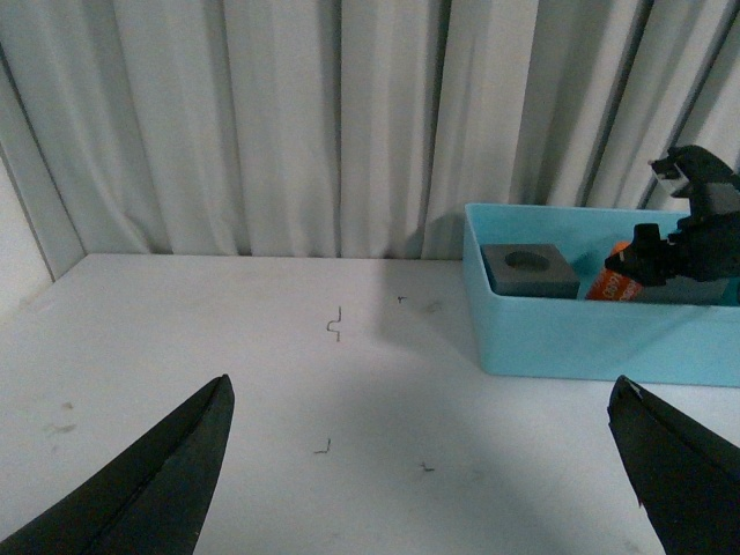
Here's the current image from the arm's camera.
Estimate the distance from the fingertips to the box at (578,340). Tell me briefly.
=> The box at (578,340) sits 39.3 cm from the gripper's fingertips.
